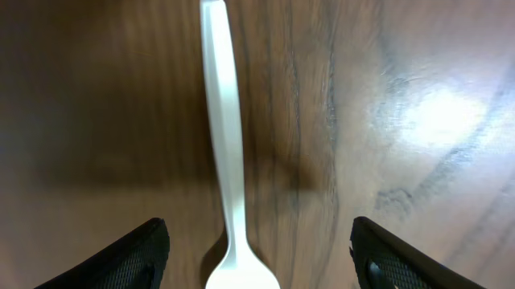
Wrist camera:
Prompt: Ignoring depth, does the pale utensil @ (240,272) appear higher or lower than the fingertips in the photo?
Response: lower

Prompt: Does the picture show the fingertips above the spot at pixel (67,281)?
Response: yes

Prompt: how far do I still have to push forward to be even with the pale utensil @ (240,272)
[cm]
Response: 1.5

